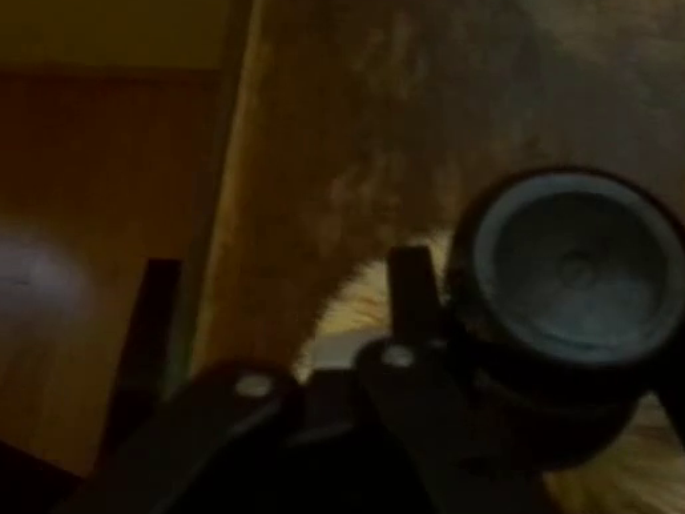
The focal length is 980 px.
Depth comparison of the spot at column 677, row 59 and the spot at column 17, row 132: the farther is the spot at column 17, row 132.
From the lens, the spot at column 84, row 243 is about 1212 mm away.
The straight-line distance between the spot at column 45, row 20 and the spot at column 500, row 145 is 1076 mm.
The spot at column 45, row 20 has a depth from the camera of 1188 mm.
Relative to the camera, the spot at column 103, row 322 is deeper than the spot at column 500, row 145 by 946 mm.
